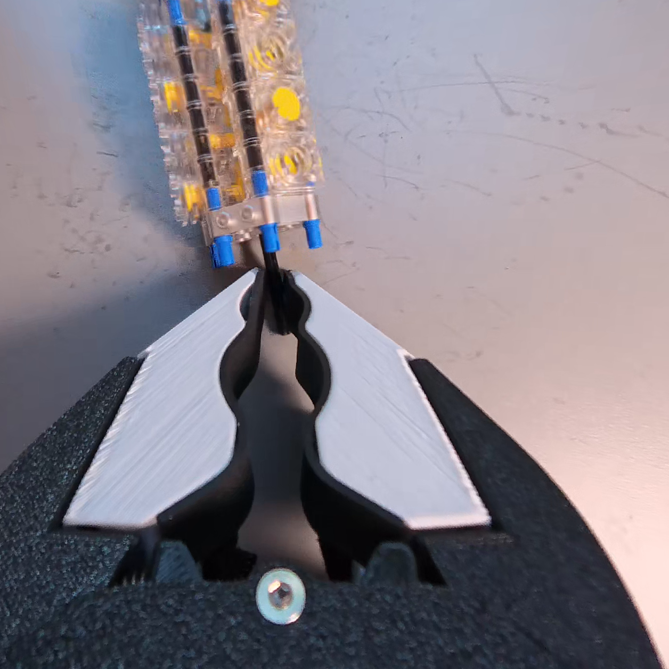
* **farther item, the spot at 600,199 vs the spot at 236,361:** the spot at 600,199
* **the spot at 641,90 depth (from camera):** 181 mm
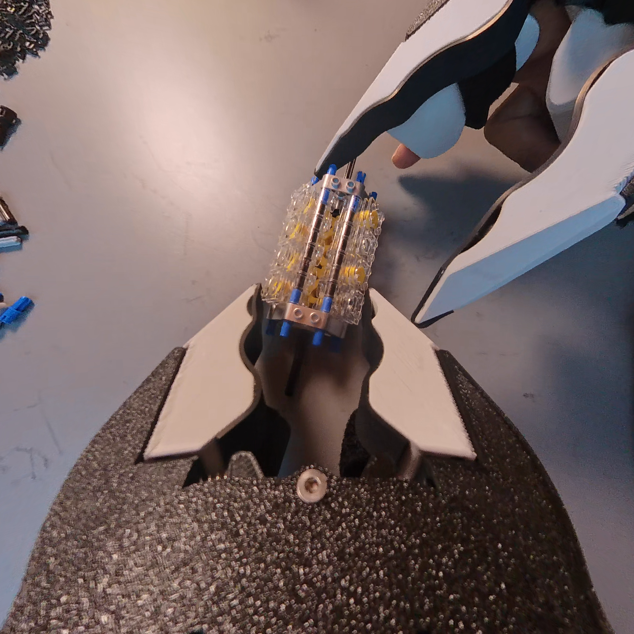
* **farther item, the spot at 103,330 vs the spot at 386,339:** the spot at 103,330
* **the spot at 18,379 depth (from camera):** 139 mm
